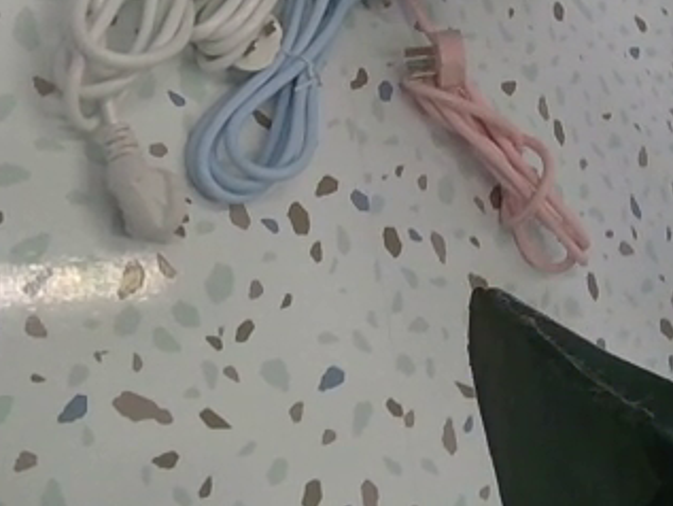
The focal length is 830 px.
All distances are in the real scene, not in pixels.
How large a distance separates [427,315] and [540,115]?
21.1 centimetres

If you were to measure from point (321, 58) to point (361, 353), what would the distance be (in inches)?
6.68

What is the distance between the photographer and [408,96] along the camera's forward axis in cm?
54.4

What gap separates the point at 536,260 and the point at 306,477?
249 millimetres

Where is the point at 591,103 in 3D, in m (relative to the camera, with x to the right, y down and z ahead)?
(0.208, -0.124, 0.687)

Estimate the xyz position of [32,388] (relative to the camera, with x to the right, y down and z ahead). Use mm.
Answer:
(-130, 58, 353)

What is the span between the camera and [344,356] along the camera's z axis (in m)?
0.469

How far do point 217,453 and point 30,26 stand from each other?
0.224 meters

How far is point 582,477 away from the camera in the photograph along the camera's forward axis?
102 mm

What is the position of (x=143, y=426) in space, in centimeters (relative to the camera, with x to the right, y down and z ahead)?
(-8.9, 7.9, 38.4)

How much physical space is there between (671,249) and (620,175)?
8.3 centimetres

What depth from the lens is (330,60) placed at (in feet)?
1.651

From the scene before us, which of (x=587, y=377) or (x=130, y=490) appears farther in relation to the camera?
(x=130, y=490)

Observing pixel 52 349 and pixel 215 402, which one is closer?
pixel 52 349

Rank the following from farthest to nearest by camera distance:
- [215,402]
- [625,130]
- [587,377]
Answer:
1. [625,130]
2. [215,402]
3. [587,377]

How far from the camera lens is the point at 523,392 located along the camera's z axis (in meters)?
0.122

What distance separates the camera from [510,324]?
0.128 m

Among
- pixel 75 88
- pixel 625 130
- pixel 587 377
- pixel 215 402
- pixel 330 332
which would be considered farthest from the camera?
pixel 625 130

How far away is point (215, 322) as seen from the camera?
1.370ft

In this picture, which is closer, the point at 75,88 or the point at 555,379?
the point at 555,379

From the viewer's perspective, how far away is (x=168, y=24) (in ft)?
1.261

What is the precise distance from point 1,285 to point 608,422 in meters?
0.310

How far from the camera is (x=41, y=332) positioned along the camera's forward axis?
1.178 ft
